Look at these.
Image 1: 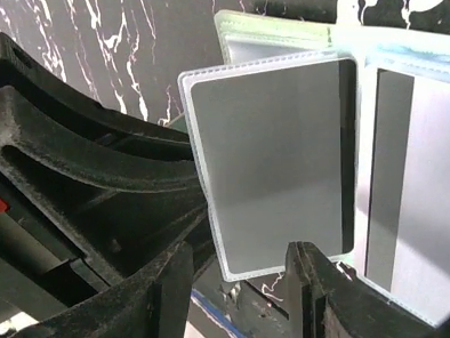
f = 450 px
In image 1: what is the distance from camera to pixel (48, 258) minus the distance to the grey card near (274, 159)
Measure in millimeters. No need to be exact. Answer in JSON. {"estimate_mm": -21}
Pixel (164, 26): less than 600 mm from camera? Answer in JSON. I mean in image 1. {"estimate": true}
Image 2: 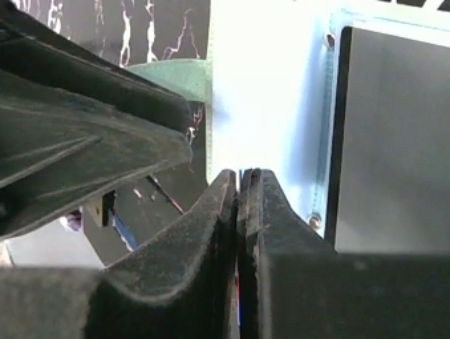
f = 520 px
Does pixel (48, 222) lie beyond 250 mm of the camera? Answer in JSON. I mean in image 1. {"estimate": false}
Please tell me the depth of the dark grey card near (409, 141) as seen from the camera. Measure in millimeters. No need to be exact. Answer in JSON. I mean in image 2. {"estimate_mm": 153}
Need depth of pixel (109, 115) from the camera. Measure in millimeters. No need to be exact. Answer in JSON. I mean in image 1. {"estimate_mm": 168}
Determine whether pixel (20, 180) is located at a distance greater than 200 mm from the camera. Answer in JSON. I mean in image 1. {"estimate": false}
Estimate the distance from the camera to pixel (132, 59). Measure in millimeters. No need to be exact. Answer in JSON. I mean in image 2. {"estimate_mm": 327}
